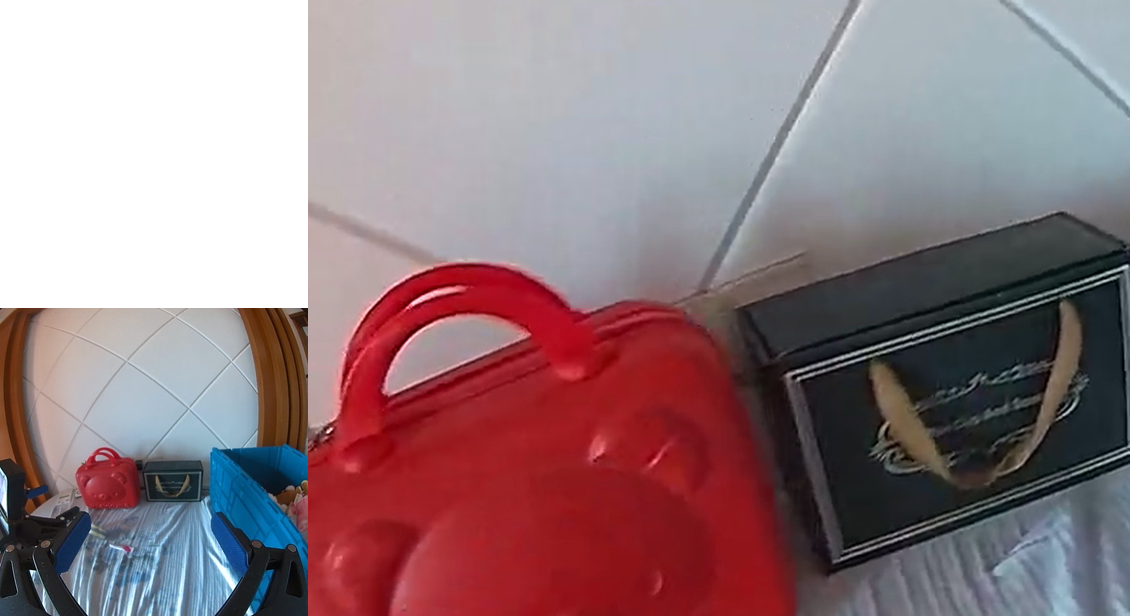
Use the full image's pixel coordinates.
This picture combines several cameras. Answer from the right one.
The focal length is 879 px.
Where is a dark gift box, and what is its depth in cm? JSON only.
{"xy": [954, 394], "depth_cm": 57.6}
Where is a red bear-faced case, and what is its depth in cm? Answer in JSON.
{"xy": [527, 522], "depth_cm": 44.9}
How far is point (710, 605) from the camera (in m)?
0.517
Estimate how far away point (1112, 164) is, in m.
0.790
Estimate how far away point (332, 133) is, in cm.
55.3
